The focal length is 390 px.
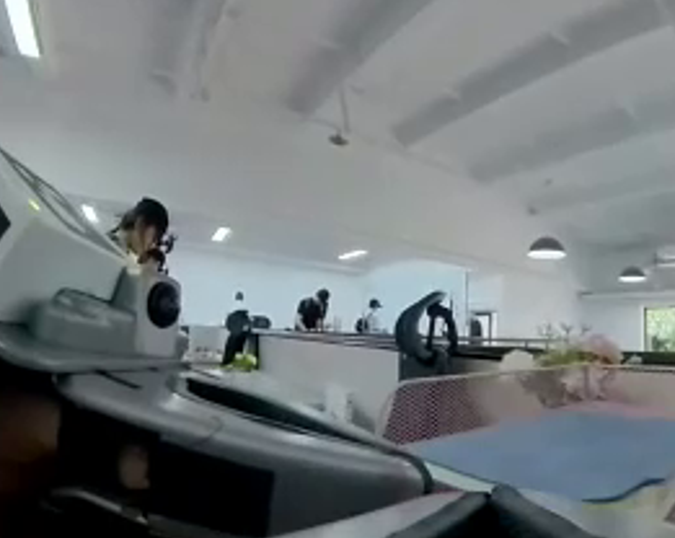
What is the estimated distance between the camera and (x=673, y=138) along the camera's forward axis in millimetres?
3194

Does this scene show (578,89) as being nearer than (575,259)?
Yes

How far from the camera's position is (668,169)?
364.5cm

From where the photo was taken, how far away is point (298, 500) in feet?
0.315

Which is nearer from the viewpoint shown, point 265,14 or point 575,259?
point 265,14

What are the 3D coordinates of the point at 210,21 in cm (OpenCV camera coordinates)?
(-117.3, -201.8, 317.6)

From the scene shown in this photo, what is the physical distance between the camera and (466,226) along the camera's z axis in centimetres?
533.8

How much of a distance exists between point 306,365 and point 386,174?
3931 millimetres

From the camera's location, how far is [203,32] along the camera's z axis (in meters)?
3.326

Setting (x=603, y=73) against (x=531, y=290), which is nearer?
(x=603, y=73)

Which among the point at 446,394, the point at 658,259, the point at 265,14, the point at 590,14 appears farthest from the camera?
the point at 658,259

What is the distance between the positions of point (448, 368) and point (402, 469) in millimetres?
879

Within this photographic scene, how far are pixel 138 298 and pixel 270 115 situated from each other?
16.792 ft

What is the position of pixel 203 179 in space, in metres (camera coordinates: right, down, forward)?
(-1.614, -1.039, 4.857)

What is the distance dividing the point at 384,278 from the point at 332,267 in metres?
0.752

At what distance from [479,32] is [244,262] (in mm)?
4095

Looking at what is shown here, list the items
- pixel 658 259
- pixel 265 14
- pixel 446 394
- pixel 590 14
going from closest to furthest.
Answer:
1. pixel 446 394
2. pixel 590 14
3. pixel 265 14
4. pixel 658 259

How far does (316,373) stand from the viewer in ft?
5.986

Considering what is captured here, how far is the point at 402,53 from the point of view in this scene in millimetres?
3602

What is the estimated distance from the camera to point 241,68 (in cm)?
399.7

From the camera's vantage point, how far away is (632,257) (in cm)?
460.3

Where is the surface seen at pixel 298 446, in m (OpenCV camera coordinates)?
(-0.012, 0.046, 0.101)

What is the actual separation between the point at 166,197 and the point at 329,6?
2.833 meters
